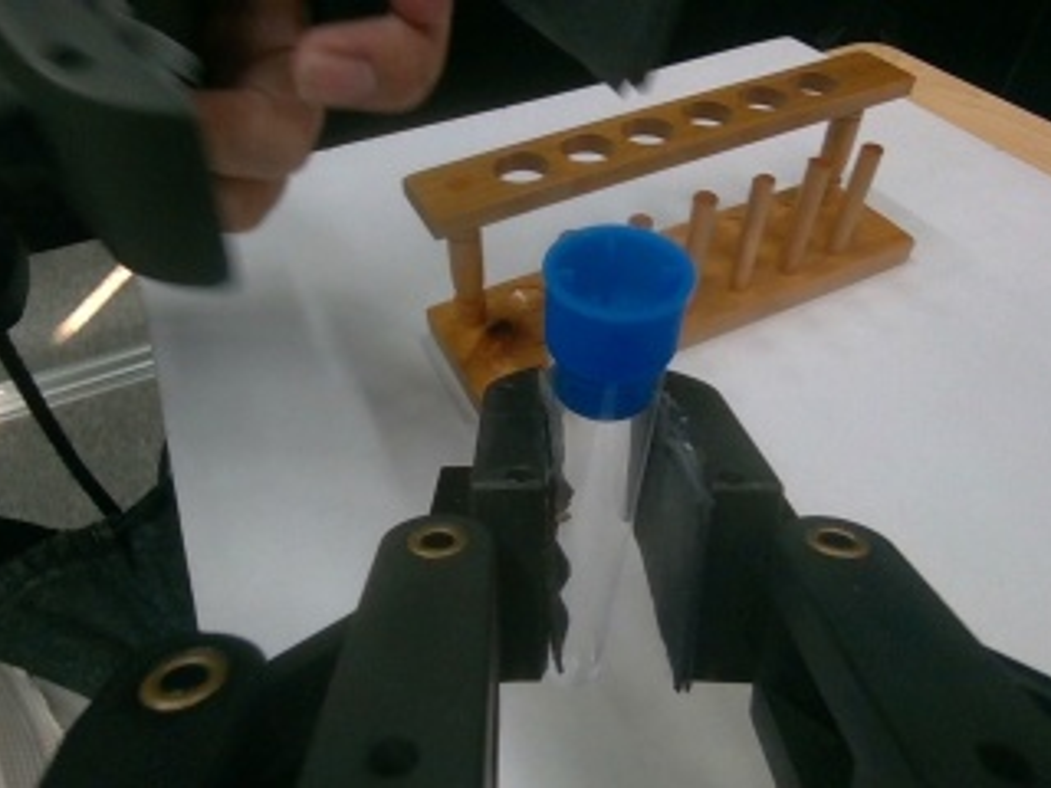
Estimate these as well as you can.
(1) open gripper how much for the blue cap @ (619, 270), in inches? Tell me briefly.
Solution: For the blue cap @ (619, 270), the width is 0.5 in.
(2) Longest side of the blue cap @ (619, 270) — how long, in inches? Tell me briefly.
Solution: The maximum extent of the blue cap @ (619, 270) is roughly 0.7 in.
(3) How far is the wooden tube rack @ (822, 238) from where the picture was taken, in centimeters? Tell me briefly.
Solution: The depth of the wooden tube rack @ (822, 238) is 35.6 cm.
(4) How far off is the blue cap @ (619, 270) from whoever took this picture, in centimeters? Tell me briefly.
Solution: The z-distance from the camera to the blue cap @ (619, 270) is 6.4 cm.
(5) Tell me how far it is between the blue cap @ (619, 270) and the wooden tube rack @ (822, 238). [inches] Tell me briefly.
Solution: The distance separating the blue cap @ (619, 270) and the wooden tube rack @ (822, 238) is roughly 13.0 in.
